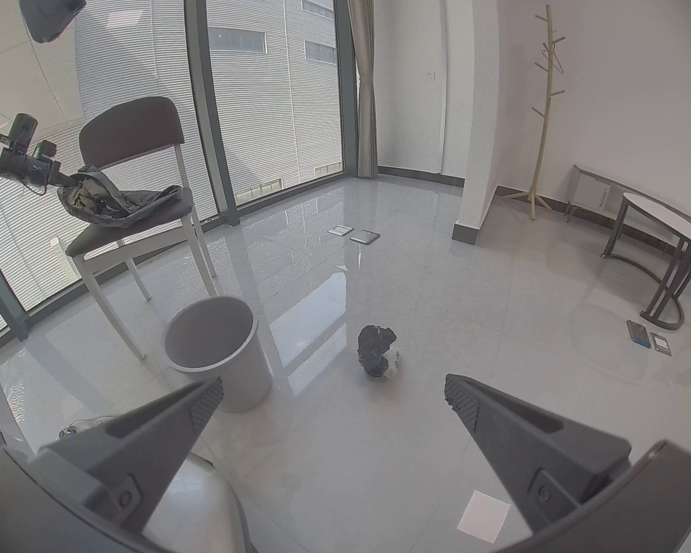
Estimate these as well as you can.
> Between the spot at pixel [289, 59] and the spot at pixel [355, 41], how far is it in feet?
2.4 feet.
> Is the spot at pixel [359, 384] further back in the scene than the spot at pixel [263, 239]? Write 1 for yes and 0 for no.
0
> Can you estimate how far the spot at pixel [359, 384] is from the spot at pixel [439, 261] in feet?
2.4 feet.
